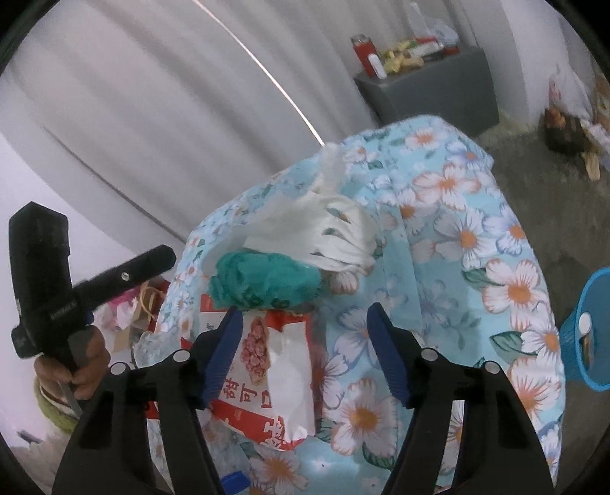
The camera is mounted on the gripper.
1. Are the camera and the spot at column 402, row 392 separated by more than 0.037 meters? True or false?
true
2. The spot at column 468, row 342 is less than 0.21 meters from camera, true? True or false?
true
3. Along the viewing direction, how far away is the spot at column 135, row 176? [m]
about 0.934 meters
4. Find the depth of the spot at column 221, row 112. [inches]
about 32.5 inches
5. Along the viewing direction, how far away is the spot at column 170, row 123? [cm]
about 80.0 centimeters
